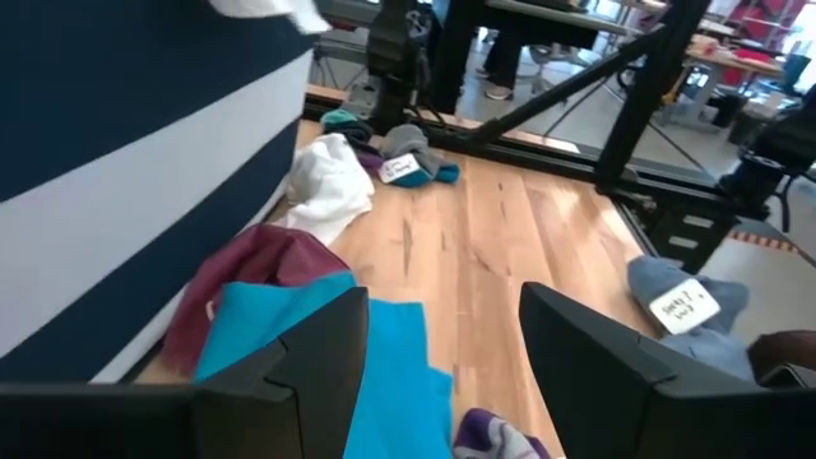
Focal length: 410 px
How far ahead of the fingertips, along the approach axis, is the white garment at [329, 191], in inches? Answer: It's 11.9 inches.
Horizontal alignment with the white garment at [329, 191] requires moving which way, left or right? Answer: From what I can see, left.
